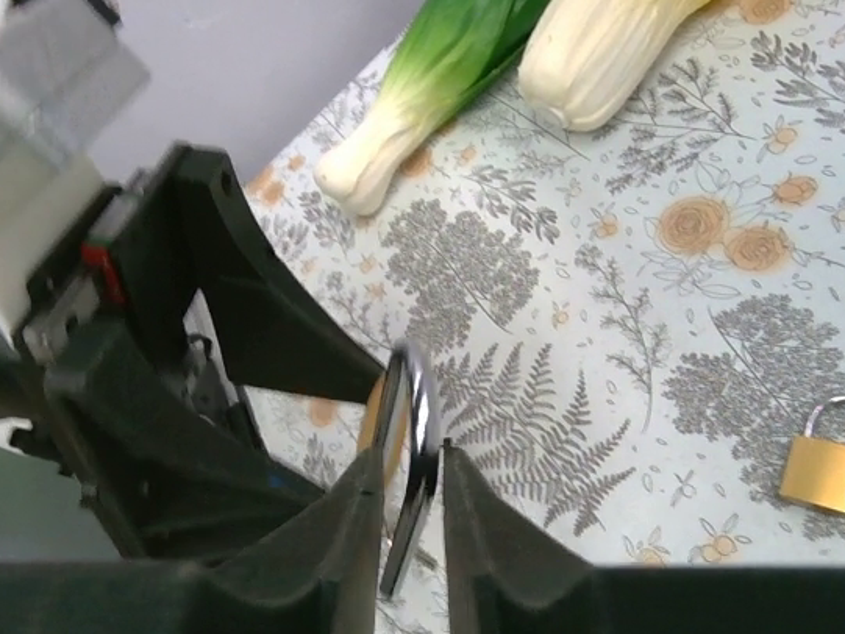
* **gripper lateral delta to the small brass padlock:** 187 millimeters to the right
